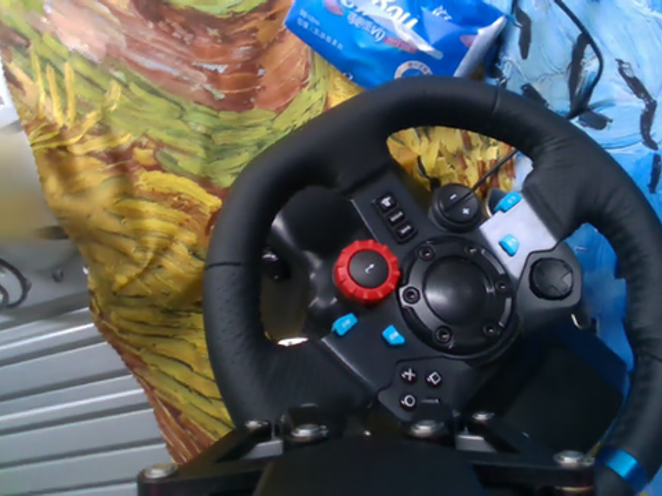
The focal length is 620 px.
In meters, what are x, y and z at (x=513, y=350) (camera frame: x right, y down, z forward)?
(0.107, 0.060, 0.360)

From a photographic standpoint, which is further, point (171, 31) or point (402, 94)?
point (171, 31)

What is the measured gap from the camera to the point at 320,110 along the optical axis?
529 mm

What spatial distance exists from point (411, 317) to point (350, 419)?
6.8cm

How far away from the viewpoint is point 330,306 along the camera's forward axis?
1.311ft

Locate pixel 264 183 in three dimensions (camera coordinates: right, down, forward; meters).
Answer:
(-0.036, -0.035, 0.341)

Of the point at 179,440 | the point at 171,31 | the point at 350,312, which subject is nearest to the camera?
the point at 350,312

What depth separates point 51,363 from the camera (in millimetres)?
727

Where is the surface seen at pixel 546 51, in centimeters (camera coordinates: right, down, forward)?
(16.1, -14.7, 45.4)

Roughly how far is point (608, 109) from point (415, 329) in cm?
24.1

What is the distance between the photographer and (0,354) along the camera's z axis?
75.6cm

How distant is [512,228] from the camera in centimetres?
37.4

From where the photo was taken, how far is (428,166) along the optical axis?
1.657 ft

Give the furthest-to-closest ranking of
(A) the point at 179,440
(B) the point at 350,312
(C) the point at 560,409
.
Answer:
1. (A) the point at 179,440
2. (C) the point at 560,409
3. (B) the point at 350,312

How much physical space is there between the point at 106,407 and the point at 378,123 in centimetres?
50.1

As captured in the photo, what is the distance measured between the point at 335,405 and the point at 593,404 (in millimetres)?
204

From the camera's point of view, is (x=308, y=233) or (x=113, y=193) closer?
(x=308, y=233)

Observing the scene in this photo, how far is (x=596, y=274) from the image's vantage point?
0.469m

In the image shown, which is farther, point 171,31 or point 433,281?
point 171,31

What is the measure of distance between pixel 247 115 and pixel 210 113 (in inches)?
1.47

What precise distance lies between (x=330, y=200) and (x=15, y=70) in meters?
0.414

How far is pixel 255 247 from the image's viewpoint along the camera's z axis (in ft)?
1.079

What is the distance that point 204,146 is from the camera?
58.9 centimetres
